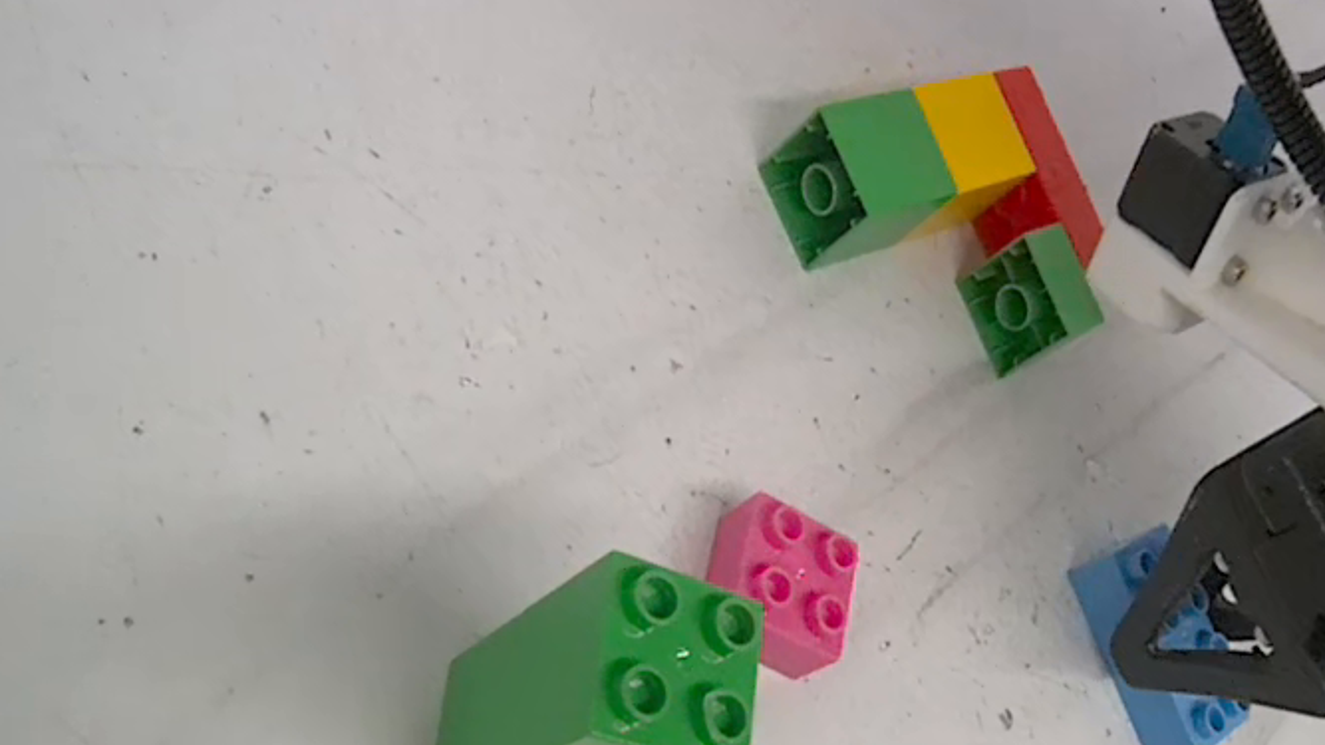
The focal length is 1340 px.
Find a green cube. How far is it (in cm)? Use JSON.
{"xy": [596, 704], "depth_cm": 22.2}
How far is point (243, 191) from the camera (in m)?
0.287
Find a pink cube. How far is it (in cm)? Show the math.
Position in the image: (781, 555)
Edge pixels: (708, 570), (850, 600)
Size in the image = √((850 - 708)² + (600 - 570)²) = 145 px
Actual size ≈ 3.5 cm
Depth = focal length × actual size / size in the image = 1340 × 3.5 / 145 = 32.3 cm
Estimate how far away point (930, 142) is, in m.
0.379
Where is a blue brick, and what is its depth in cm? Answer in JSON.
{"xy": [1178, 722], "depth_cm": 40.7}
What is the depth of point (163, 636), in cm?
25.4
